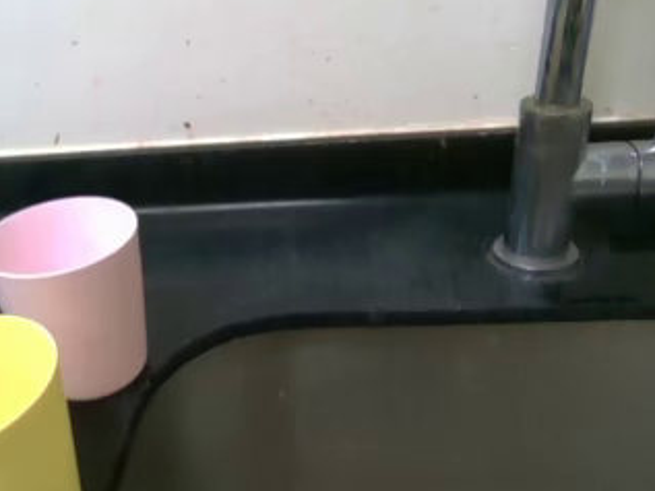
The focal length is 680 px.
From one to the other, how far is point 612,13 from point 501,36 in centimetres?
7.0

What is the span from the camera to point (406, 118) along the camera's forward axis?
1.590 ft

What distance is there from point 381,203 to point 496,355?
0.162 metres

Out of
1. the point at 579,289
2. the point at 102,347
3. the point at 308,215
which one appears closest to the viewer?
the point at 102,347

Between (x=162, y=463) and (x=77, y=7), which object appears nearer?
(x=162, y=463)

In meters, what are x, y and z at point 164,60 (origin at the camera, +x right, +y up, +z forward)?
(-0.114, 0.128, 0.463)

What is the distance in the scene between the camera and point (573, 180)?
1.253 feet

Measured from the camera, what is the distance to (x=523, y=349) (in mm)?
341

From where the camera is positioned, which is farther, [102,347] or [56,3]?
[56,3]

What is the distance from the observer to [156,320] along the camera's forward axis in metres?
0.360

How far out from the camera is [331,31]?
45.8cm

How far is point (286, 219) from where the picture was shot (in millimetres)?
454

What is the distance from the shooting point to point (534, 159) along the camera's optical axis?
1.240 feet

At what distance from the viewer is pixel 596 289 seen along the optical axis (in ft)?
1.227

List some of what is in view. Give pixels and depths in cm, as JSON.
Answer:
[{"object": "pink cup", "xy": [67, 289], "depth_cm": 27.4}, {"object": "faucet", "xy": [556, 108], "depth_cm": 37.2}]

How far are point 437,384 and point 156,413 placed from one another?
0.135 m

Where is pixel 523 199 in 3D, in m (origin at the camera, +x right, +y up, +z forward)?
(0.106, 0.025, 0.389)

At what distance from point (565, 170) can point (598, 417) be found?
0.129 metres
